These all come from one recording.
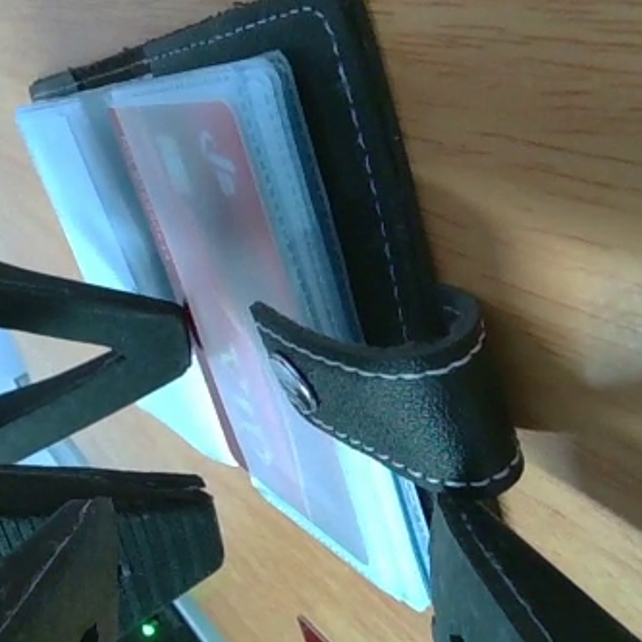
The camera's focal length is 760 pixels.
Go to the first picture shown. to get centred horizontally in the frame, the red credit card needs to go right.
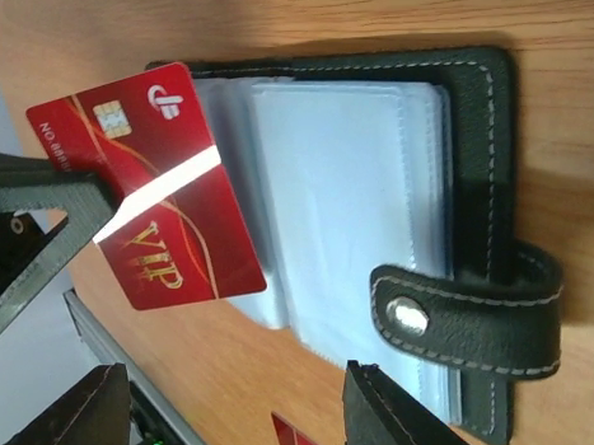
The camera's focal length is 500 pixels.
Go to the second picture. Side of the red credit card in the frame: left.
